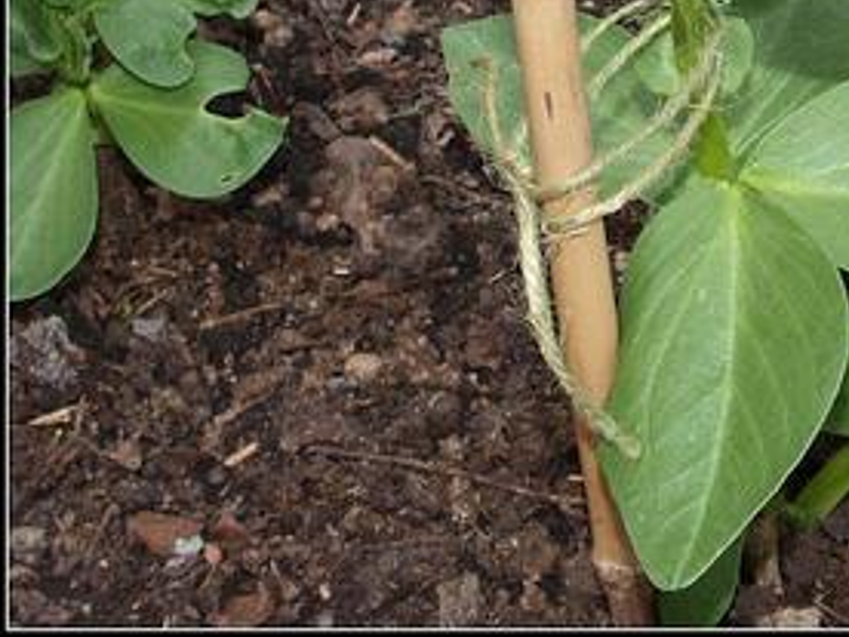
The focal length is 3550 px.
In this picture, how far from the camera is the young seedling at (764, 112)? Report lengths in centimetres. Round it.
Approximately 69 centimetres.
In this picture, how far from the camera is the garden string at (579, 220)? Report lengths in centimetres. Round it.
Approximately 63 centimetres.
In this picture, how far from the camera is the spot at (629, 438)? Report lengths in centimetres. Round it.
Approximately 63 centimetres.
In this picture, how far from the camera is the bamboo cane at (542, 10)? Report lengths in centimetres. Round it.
Approximately 61 centimetres.
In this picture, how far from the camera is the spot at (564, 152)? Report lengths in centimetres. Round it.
Approximately 62 centimetres.
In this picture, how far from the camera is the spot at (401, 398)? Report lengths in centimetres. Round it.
Approximately 77 centimetres.
